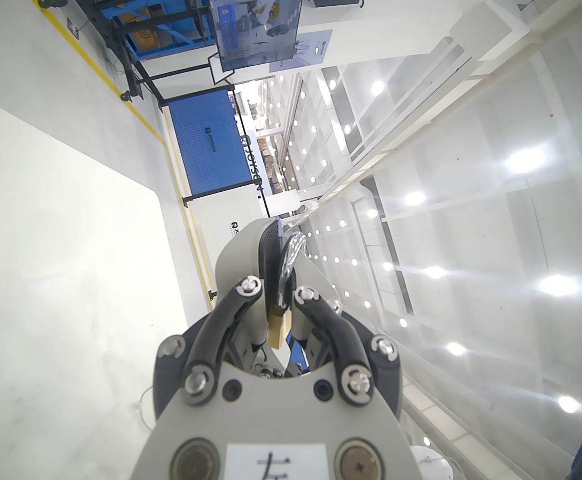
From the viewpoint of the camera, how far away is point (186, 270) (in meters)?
2.673

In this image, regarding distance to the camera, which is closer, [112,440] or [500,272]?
[112,440]

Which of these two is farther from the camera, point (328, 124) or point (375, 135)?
point (328, 124)

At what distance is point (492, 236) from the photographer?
3.546m

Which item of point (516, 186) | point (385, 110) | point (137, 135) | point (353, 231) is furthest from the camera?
point (353, 231)

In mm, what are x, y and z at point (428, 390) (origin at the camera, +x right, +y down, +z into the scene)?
(4024, 4145, 5694)

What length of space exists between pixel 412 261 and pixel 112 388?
238.61 inches

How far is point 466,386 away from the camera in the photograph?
4.620m

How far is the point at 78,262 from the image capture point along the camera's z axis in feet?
0.981

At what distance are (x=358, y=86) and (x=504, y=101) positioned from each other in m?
2.997

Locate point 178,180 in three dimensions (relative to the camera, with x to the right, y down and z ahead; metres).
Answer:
(-1.525, -0.884, 3.138)

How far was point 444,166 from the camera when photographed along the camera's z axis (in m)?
4.030

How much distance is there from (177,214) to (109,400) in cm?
282.3

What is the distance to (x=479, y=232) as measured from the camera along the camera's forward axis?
3743mm

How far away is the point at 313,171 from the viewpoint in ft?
25.159

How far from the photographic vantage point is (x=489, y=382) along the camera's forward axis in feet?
13.423

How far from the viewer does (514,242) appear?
10.726 feet

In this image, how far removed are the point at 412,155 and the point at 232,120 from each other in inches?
150.42

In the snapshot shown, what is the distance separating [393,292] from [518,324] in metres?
2.875

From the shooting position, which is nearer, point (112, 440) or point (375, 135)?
point (112, 440)

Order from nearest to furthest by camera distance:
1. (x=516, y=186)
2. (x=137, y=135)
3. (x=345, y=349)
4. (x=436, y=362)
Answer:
(x=345, y=349) < (x=137, y=135) < (x=516, y=186) < (x=436, y=362)

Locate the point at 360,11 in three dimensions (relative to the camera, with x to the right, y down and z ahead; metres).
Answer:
(0.882, -2.609, 2.276)

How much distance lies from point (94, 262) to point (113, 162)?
1.774 meters
